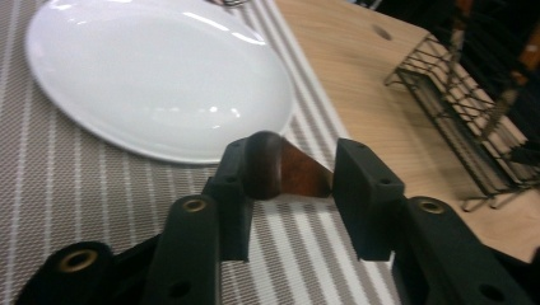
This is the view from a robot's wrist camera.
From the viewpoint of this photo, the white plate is 22.9 cm away.
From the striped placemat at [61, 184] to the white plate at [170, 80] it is 11.3 cm.
